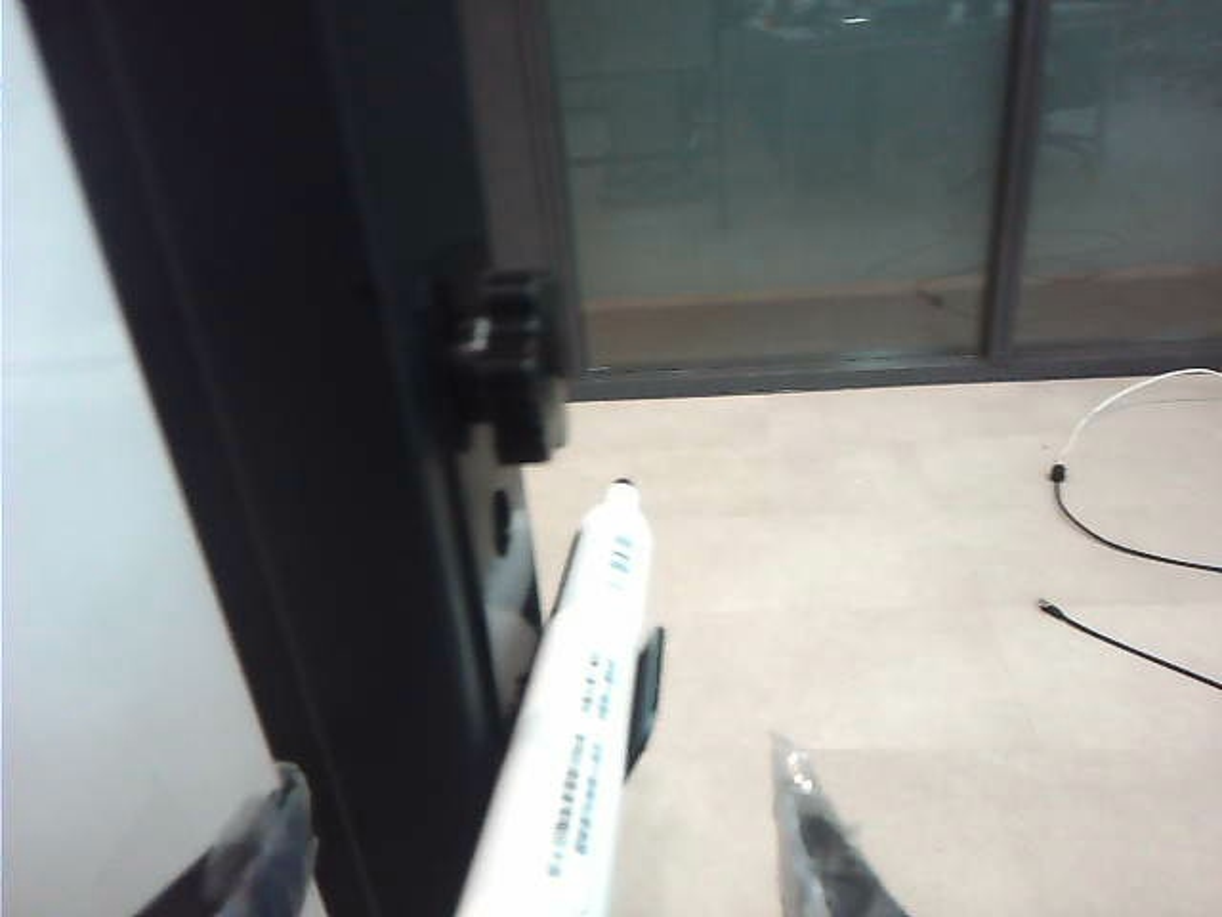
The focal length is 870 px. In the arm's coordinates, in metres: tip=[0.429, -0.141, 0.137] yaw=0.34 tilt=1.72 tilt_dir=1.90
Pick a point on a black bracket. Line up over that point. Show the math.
Black bracket: at (506, 383)
Where the gripper would land: (543, 812)
Offset right in the picture ≈ 0.000 m
Offset up in the picture ≈ 0.009 m
Picture right, in the arm's axes = (cos(yaw), sin(yaw)) = (cos(0.34), sin(0.34)) = (0.943, 0.333)
Picture up, in the arm's axes = (-sin(yaw), cos(yaw)) = (-0.333, 0.943)
Move = offset right × picture right + offset up × picture up = 0.000 × (0.943, 0.333) + 0.009 × (-0.333, 0.943) = (-0.003, 0.008) m
New position = tip + move = (0.429, -0.141) + (-0.003, 0.008) = (0.426, -0.133) m
Distance to move = √((-0.003)² + 0.008²) = 0.009 m
Already lined up (within 0.02 m)? 0.009 < 0.02, so yes
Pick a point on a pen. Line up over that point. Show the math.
Pen: at (583, 709)
Where the gripper would land: (543, 812)
Offset right in the picture ≈ 0.003 m
Offset up in the picture ≈ 0.016 m
Picture right, in the arm's axes = (cos(yaw), sin(yaw)) = (cos(0.34), sin(0.34)) = (0.943, 0.333)
Picture up, in the arm's axes = (-sin(yaw), cos(yaw)) = (-0.333, 0.943)
Move = offset right × picture right + offset up × picture up = 0.003 × (0.943, 0.333) + 0.016 × (-0.333, 0.943) = (-0.002, 0.016) m
New position = tip + move = (0.429, -0.141) + (-0.002, 0.016) = (0.427, -0.125) m
Distance to move = √((-0.002)² + 0.016²) = 0.016 m
Already lined up (within 0.02 m)? 0.016 < 0.02, so yes
